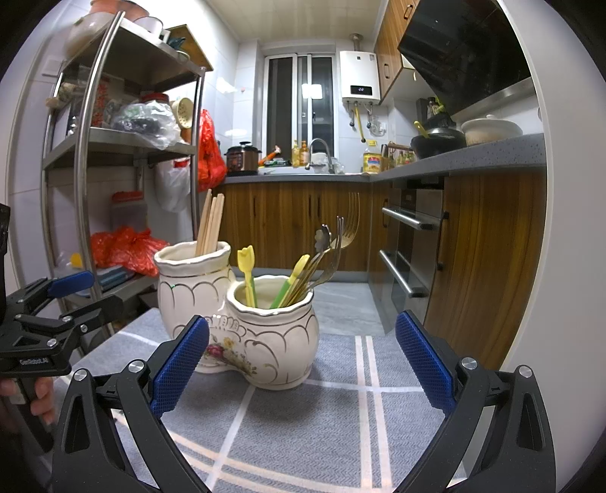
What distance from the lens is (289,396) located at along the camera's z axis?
0.20 m

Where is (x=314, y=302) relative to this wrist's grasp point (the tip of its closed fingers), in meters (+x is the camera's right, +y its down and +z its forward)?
(0.064, 0.291, 1.329)

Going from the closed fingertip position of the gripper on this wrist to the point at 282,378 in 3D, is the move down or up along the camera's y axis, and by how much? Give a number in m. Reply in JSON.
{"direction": "down", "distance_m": 0.082}

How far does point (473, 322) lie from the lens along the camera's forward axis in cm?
35.4

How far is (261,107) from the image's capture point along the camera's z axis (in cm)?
206.7

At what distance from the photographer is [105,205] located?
0.70m

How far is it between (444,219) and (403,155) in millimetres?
1391

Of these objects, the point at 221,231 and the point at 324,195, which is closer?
the point at 324,195

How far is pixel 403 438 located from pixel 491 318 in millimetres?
291

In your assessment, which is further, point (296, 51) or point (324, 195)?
point (296, 51)

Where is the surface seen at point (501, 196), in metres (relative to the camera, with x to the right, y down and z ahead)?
(0.331, -0.091, 0.278)

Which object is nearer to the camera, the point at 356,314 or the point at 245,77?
the point at 356,314

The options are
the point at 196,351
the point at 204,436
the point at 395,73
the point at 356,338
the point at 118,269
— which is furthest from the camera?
the point at 395,73

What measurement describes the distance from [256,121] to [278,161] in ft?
1.58

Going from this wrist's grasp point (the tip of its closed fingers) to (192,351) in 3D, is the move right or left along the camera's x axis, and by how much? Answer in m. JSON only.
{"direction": "left", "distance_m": 0.051}

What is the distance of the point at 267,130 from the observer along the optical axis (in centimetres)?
215.1

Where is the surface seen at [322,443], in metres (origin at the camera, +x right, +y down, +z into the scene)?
(0.015, 0.159, 0.144)

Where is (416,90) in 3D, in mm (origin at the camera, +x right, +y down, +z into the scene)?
(866, -1235, 1327)

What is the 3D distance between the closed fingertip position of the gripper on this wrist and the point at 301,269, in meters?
0.11

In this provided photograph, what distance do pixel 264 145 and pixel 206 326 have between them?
94.37 inches

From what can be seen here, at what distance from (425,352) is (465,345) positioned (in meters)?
0.43

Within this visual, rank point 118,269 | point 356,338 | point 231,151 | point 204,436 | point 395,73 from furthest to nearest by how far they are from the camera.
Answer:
point 231,151 > point 395,73 > point 118,269 > point 356,338 > point 204,436

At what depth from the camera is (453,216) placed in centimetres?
46.3

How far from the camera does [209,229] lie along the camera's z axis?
0.25 m

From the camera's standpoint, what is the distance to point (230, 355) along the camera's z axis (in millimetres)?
200

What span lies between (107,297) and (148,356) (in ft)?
0.54

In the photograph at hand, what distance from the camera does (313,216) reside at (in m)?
1.64
